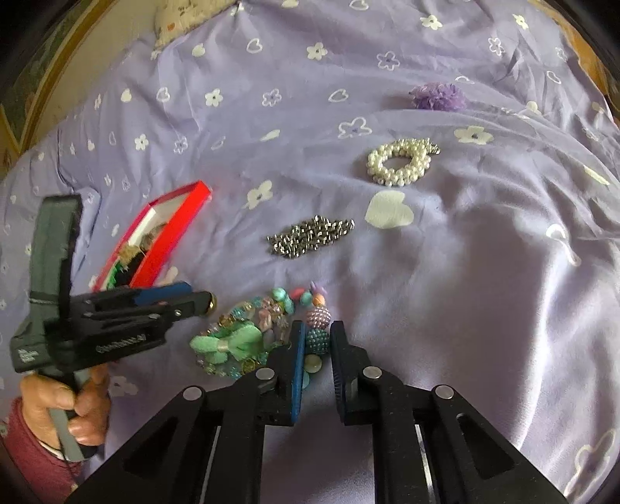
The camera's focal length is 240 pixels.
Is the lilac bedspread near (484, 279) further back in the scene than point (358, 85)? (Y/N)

N

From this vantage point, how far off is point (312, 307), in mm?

Around 139 mm

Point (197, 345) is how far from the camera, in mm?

Around 127 mm

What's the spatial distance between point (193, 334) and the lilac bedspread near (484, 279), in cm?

Around 20.2 cm

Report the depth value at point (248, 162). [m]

Around 0.312 m

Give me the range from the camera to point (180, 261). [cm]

Around 24.9 cm

